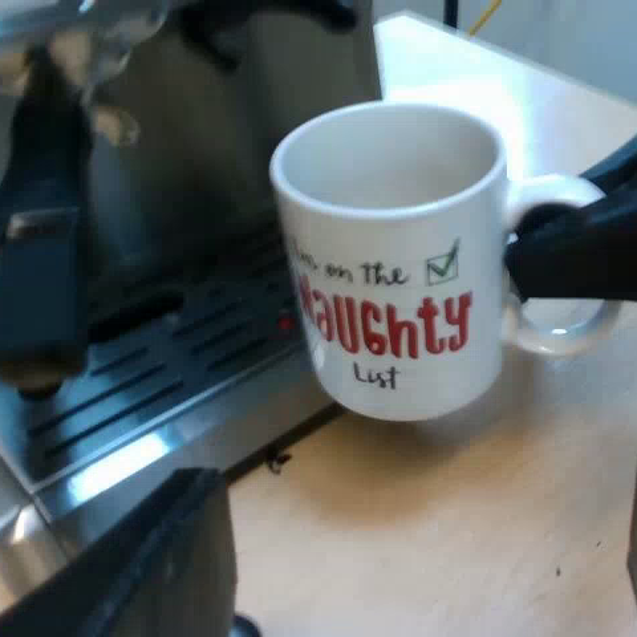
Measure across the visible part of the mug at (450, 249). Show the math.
Real size: about 11.5 cm
Edges: (419, 104), (481, 393)
Apparent size = sqrt((481 - 419)^2 + (393 - 104)^2) = 296 px
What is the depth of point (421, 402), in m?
0.31
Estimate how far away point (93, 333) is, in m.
0.40
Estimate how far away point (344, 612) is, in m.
0.35
